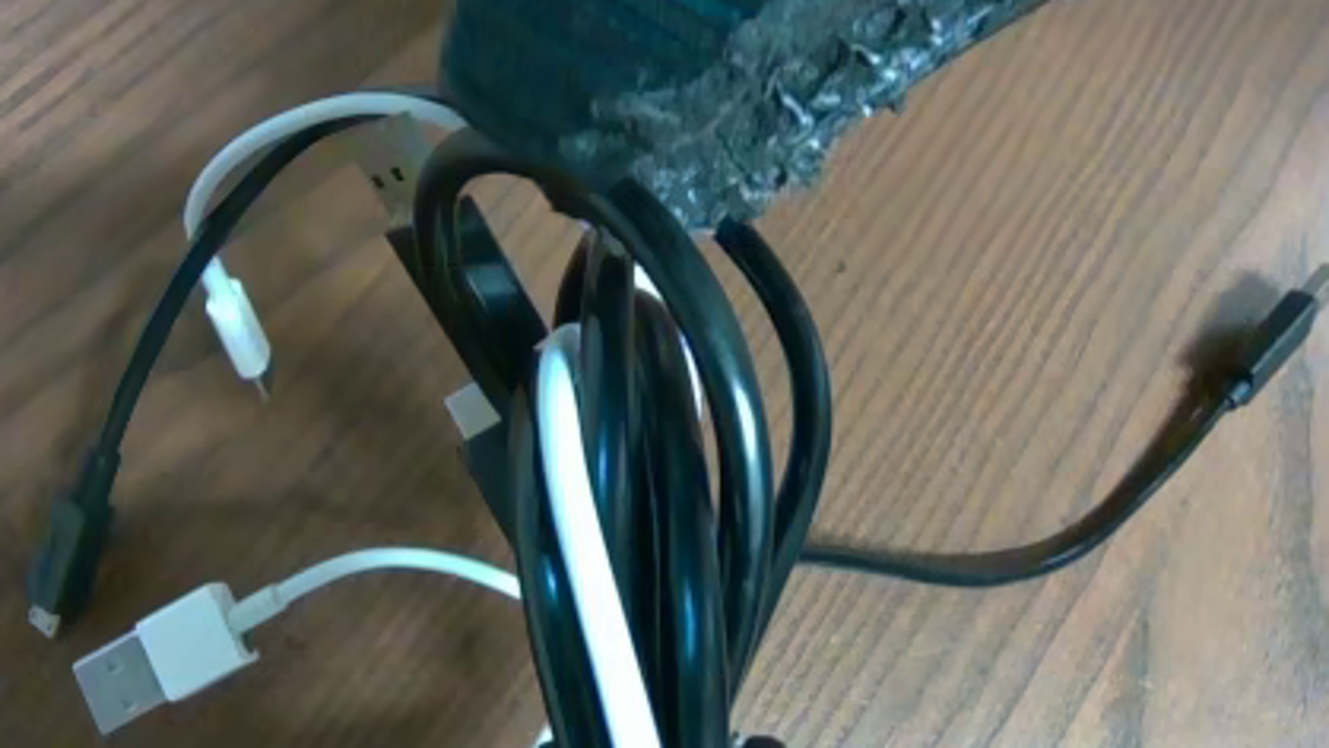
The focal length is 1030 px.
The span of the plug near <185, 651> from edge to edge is 13 mm.
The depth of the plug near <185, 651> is 155 mm.
